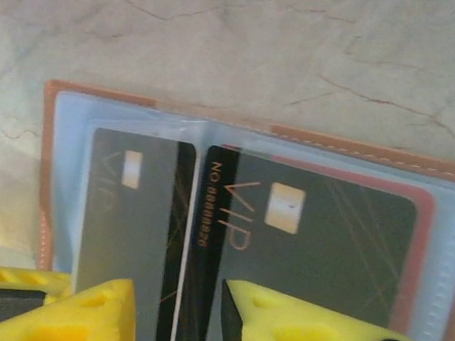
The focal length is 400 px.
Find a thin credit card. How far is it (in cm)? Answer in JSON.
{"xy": [315, 237], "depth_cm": 9.6}
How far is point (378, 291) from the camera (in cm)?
8.7
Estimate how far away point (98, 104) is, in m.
0.16
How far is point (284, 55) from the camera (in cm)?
10.8
